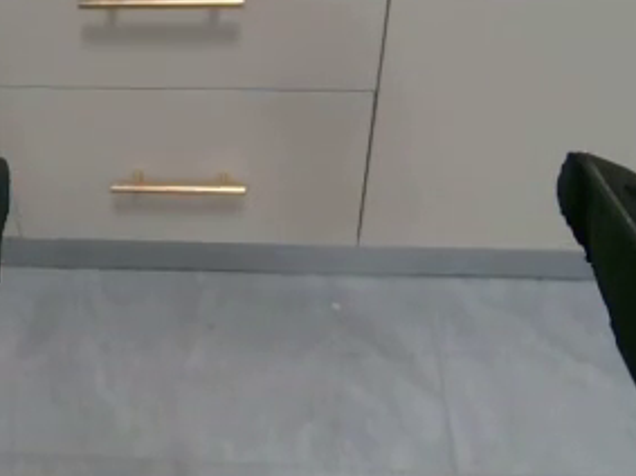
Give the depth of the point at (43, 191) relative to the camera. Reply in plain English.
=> The distance from the camera to the point at (43, 191) is 32.2 in.
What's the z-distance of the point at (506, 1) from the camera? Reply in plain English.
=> The photo places the point at (506, 1) at a depth of 26.3 in.
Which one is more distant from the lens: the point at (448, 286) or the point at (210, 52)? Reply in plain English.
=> Comparing how far the point at (448, 286) and the point at (210, 52) are from the camera, the farther is the point at (448, 286).
